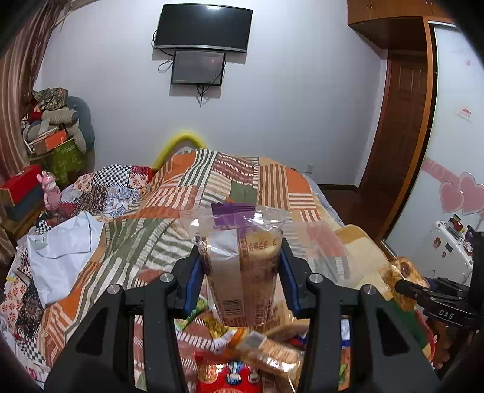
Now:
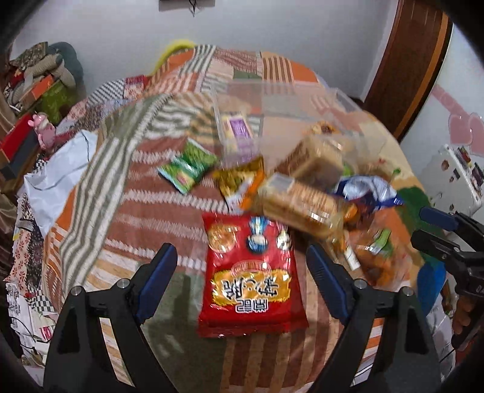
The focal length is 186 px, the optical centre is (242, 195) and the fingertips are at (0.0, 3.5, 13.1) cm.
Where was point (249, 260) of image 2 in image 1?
[227, 388]
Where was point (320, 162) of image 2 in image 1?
[288, 326]
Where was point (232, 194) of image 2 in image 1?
[219, 337]
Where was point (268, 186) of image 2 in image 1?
[244, 343]
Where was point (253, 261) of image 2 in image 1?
[230, 389]
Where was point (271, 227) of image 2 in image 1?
[245, 368]
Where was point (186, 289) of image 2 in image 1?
out of view
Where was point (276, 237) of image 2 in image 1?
[248, 375]
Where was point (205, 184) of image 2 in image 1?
[197, 322]
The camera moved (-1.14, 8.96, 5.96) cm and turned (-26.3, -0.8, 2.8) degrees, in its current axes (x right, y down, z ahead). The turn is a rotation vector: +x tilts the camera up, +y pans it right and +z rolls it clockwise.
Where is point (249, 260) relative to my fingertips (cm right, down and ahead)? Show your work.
Same point in image 1: (227, 388)
Lens distortion: too large to triangulate
Depth ≈ 14.6 cm
Right of the camera ≈ 0.5 cm
Down from the camera ≈ 5.3 cm
Offset = (right, down, depth) − fingertips = (0.5, 5.3, 14.6) − (0.0, 3.5, 13.1) = (0.5, 1.8, 1.5) cm
Is that point where the fingertips would close? no
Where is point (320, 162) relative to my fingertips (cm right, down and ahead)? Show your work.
Same point in image 1: (288, 326)
Lens distortion: too large to triangulate
Depth ≈ 16.5 cm
Right of the camera ≈ 7.4 cm
Down from the camera ≈ -3.1 cm
Offset = (right, down, depth) − fingertips = (7.4, -3.1, 16.5) − (0.0, 3.5, 13.1) = (7.4, -6.6, 3.4) cm
Is that point where the fingertips would close? no
